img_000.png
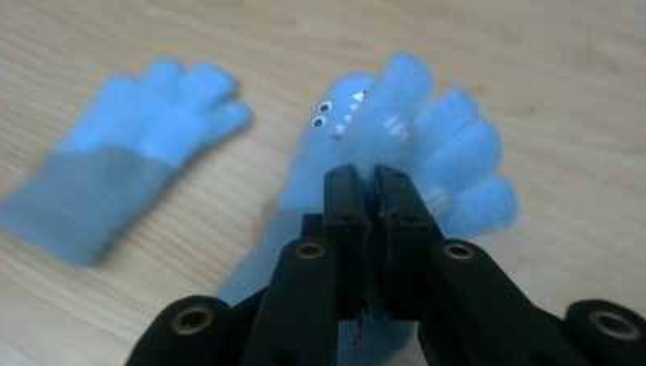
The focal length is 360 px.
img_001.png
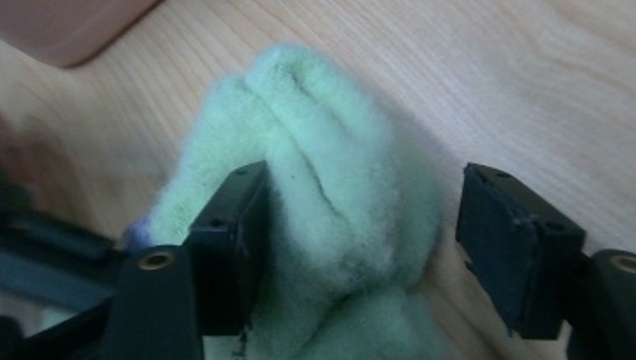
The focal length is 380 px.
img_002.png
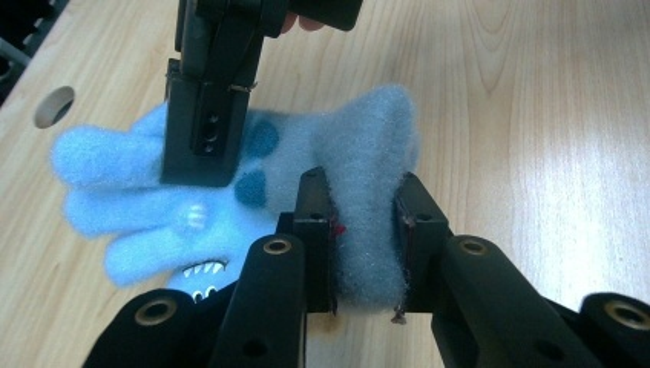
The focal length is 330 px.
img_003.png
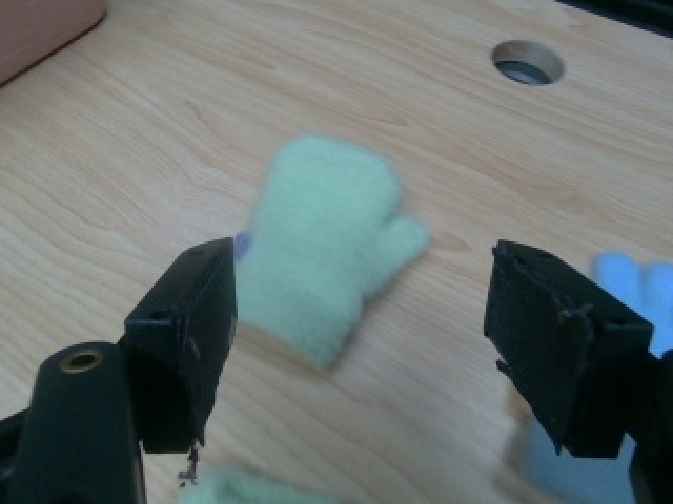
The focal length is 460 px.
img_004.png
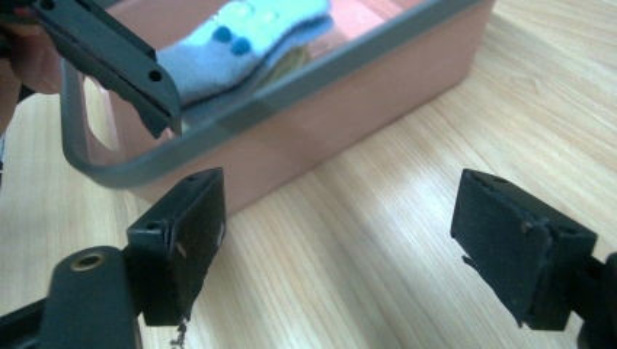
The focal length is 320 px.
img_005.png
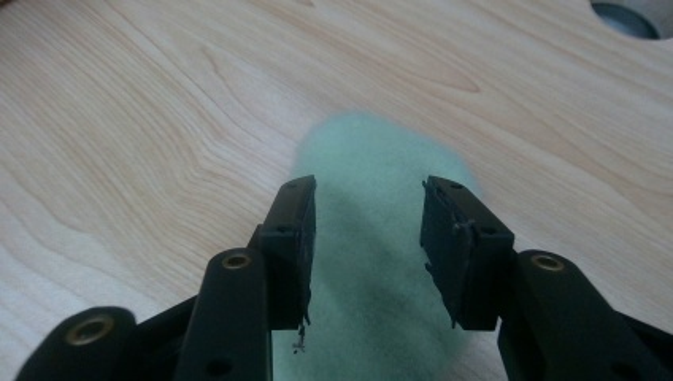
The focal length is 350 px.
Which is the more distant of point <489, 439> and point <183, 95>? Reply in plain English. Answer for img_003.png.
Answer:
Point <183, 95> is the farther one.
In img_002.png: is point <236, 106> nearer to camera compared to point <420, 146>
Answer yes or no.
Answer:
yes
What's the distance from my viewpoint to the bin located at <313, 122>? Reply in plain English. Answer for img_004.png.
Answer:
Roughly 18 centimeters from the viewpoint.
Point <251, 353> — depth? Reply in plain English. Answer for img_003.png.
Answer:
Roughly 20 centimeters from the viewpoint.
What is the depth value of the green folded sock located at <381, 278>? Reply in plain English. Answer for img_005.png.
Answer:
It's roughly 10 centimeters from the lens.
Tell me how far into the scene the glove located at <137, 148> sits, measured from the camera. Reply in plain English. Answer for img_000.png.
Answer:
Depth: 18 centimeters.
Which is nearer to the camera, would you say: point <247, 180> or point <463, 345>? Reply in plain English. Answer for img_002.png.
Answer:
Looks like point <463, 345>.
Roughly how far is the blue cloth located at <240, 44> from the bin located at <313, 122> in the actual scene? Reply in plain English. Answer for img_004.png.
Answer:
I get 7 centimeters.
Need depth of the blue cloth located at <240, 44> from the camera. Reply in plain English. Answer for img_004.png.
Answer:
The blue cloth located at <240, 44> sits about 19 centimeters away.
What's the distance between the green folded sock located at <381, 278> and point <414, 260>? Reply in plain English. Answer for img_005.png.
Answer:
It comes to 1 centimeter.
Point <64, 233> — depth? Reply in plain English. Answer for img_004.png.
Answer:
I'd estimate 24 centimeters.
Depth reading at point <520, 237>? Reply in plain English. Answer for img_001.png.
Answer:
That's 7 centimeters.
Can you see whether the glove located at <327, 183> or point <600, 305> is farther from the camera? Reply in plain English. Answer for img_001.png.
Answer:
The glove located at <327, 183> is more distant.
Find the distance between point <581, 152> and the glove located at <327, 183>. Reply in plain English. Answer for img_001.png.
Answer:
About 7 centimeters, straight-line.
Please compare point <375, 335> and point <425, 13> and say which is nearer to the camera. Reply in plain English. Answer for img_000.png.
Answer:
That would be point <375, 335>.
